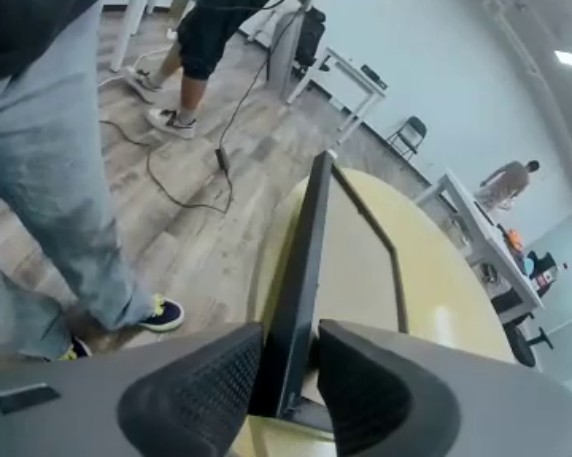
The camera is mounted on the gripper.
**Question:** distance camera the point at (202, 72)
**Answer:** 1.02 meters.

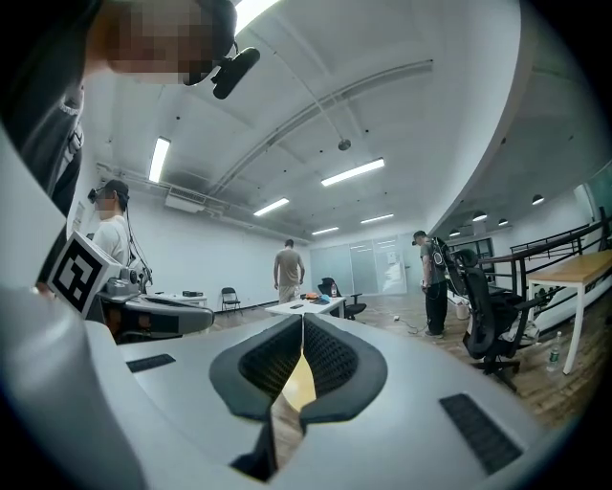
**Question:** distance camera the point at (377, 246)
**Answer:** 5.68 meters.

